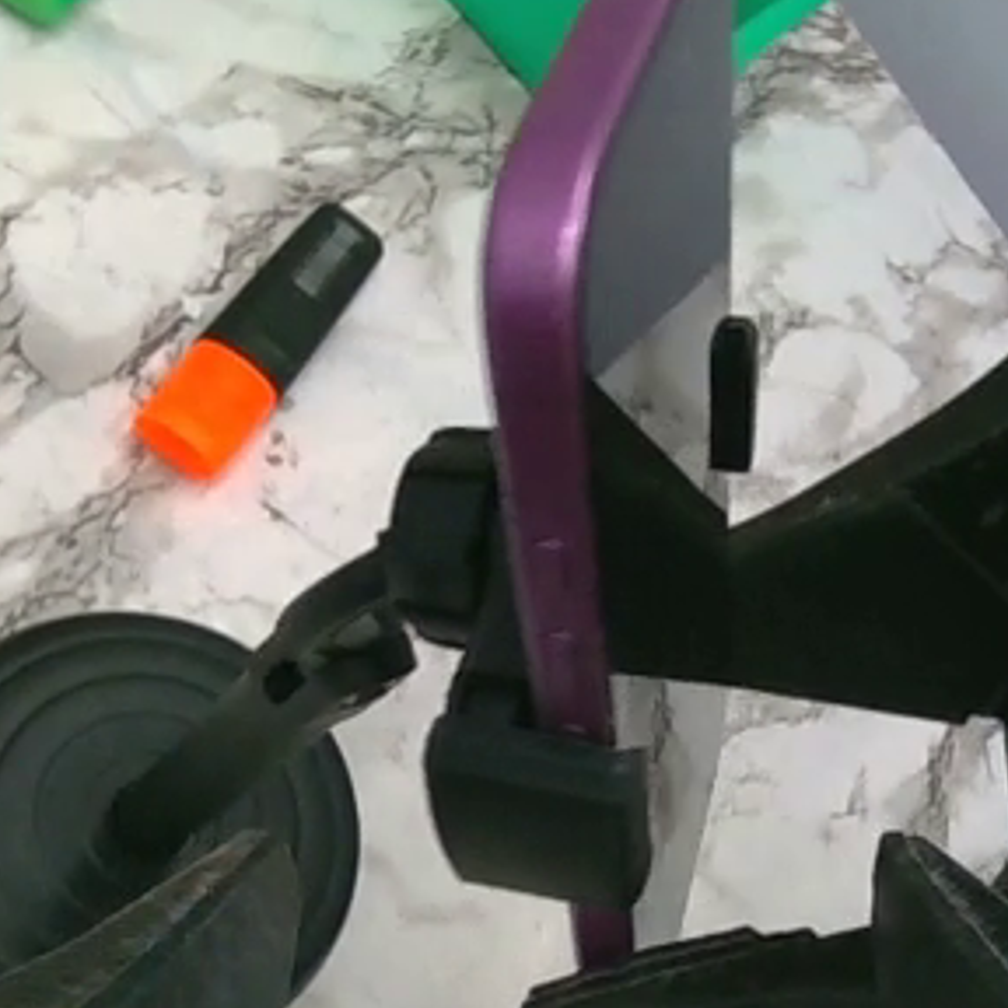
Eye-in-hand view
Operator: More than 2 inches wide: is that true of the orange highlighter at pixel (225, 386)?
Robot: No.
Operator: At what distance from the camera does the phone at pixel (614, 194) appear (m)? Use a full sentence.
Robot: The phone at pixel (614, 194) appears at a camera distance of 0.113 meters.
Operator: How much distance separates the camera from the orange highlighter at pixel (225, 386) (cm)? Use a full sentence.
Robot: The camera sees the orange highlighter at pixel (225, 386) at a depth of 37.2 centimeters.
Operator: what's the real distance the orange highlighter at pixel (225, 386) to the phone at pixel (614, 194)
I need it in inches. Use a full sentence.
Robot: Between the orange highlighter at pixel (225, 386) and the phone at pixel (614, 194), the distance is 11.2 inches.
